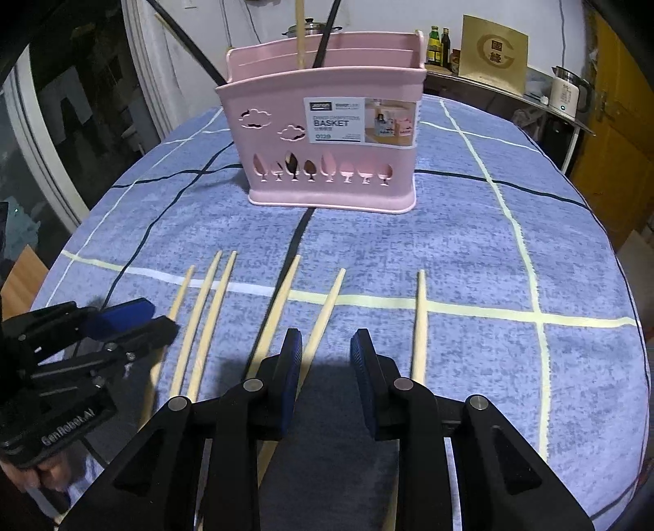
- Camera-to-spot at pixel (482, 144) range?
- 26.0 cm
- Please tell me whether the spot at pixel (198, 144) or the spot at pixel (242, 321) is farther from the camera.
- the spot at pixel (198, 144)
- What's the length of the vector from the spot at pixel (275, 392) to the spot at pixel (517, 409)?
- 12.1 cm
